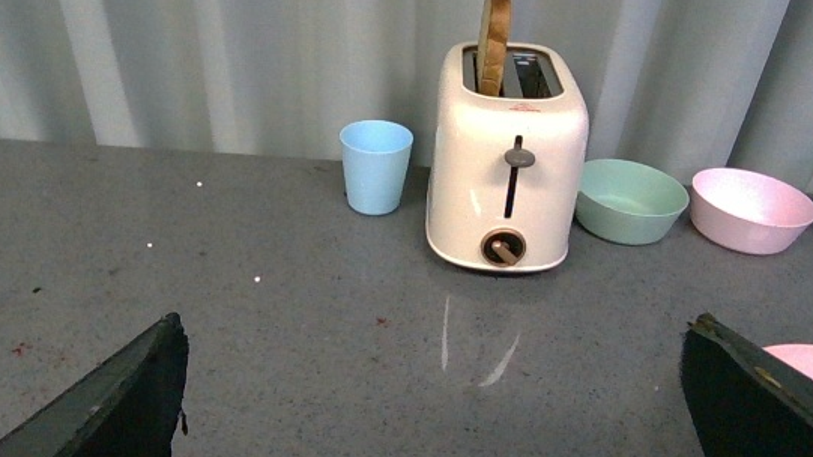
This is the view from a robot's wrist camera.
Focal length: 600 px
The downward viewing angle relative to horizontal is 33 degrees.
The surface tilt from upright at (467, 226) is 0 degrees.
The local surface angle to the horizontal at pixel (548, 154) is 82 degrees.
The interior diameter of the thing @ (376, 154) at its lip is 7.3 cm.
